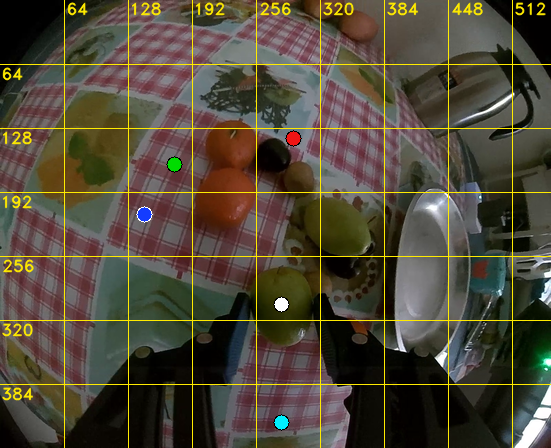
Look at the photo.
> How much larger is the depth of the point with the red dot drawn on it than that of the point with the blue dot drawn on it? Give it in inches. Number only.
1.8
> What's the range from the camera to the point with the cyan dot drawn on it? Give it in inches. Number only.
5.5
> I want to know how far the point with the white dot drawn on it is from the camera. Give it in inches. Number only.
4.4
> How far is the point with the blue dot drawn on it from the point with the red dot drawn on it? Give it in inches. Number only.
5.3
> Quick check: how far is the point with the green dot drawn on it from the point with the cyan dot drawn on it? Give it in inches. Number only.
9.1
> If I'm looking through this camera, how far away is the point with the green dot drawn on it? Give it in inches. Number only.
5.2
